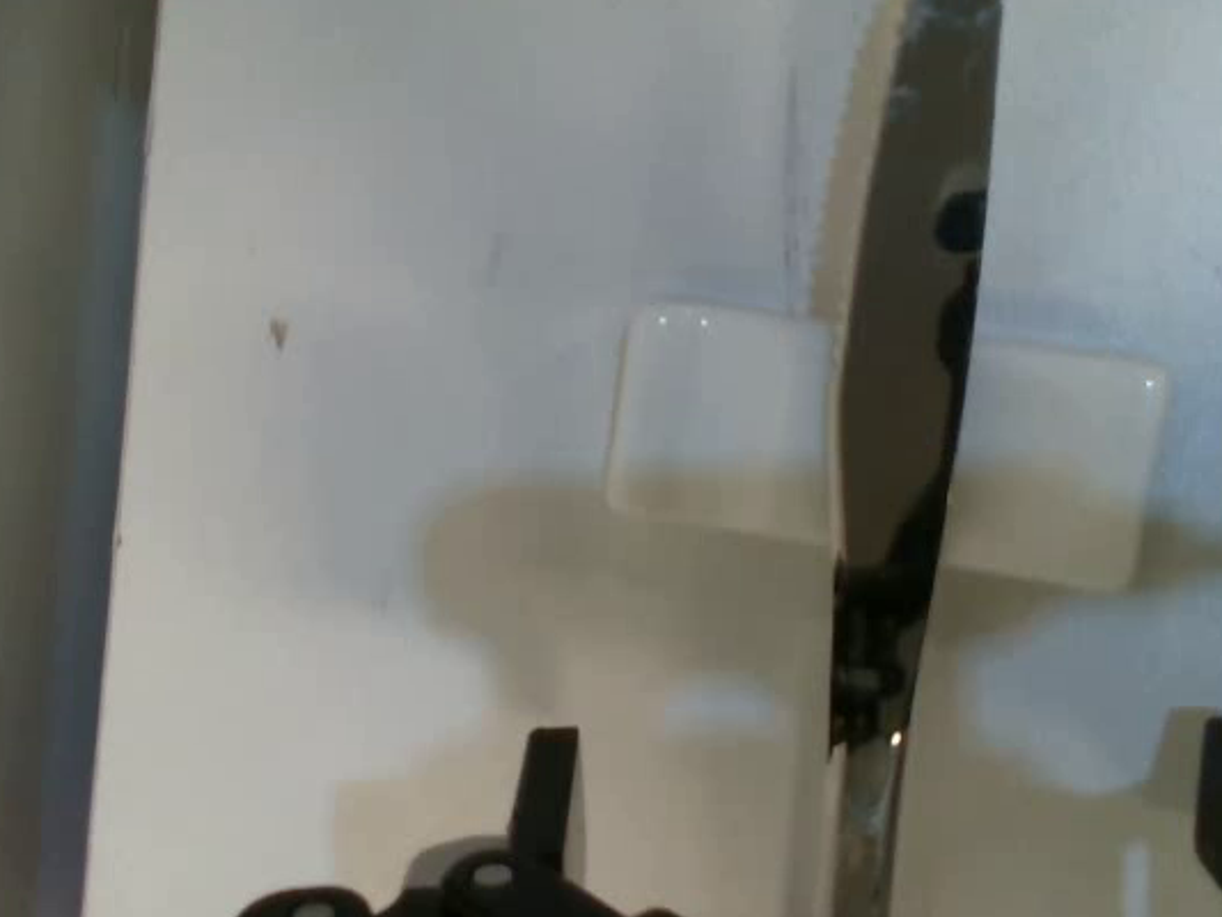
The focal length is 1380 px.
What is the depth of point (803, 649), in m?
0.216
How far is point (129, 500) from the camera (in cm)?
24.5
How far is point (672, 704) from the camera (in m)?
0.223
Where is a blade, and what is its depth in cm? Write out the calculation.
Position in the image: (915, 283)
Edge pixels: (839, 472), (948, 486)
Span in the image = √((948 − 839)² + (486 − 472)²) = 110 px
Physical span ≈ 1.5 cm
Depth = focal length × physical span ÷ span in the image = 1380 × 1.5 ÷ 110 = 18.8 cm
